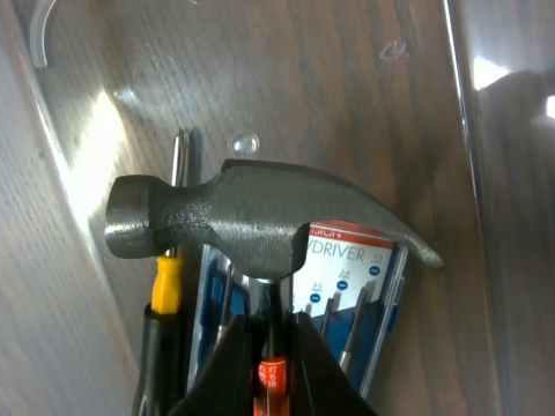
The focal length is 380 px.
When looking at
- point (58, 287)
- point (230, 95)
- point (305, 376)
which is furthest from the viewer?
point (58, 287)

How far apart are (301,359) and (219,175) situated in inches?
1.64

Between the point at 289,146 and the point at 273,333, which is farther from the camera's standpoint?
the point at 289,146

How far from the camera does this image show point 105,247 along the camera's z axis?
164 millimetres

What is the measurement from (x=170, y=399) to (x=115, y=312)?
0.154 ft

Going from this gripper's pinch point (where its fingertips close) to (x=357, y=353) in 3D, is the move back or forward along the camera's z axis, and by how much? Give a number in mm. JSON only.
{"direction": "forward", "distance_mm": 52}

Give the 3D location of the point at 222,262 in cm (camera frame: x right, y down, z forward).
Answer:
(-2.2, 2.2, 15.0)

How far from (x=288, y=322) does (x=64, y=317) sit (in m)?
0.140

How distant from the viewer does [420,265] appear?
151mm

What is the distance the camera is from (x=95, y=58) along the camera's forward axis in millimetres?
144

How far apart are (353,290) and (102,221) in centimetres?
11.0

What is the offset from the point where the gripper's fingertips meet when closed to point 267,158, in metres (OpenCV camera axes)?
(-0.001, -0.054, 0.052)

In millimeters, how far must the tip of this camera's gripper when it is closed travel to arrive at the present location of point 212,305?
60

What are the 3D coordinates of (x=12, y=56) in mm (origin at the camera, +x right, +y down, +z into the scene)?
(-107, -62, 147)

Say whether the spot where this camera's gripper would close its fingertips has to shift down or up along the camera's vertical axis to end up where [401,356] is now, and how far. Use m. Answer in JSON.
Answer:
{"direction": "down", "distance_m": 0.030}

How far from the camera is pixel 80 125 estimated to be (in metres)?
0.152

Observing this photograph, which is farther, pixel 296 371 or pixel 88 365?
pixel 88 365

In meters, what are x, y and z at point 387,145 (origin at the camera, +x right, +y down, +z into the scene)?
(0.041, -0.024, 0.141)

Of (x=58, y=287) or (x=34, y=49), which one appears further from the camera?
(x=58, y=287)

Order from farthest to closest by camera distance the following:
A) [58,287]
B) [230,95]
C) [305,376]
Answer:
1. [58,287]
2. [230,95]
3. [305,376]

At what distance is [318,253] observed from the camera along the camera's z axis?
143mm

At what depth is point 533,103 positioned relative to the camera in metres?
0.133

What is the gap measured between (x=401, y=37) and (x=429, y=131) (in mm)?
35

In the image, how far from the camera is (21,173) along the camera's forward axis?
6.29 inches

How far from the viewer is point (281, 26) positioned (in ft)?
0.442

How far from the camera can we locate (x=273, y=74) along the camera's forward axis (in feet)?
0.456
